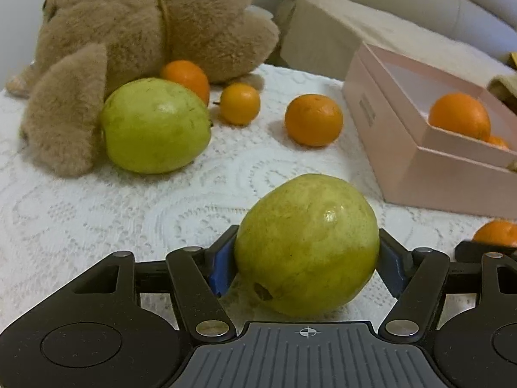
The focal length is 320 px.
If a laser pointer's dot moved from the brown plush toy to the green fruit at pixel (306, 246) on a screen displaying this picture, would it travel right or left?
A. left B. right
B. right
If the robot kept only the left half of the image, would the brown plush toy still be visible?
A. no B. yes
B. yes
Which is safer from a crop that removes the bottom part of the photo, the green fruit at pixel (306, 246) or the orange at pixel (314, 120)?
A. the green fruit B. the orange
B. the orange
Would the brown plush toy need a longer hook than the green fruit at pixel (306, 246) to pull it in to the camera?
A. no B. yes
B. yes
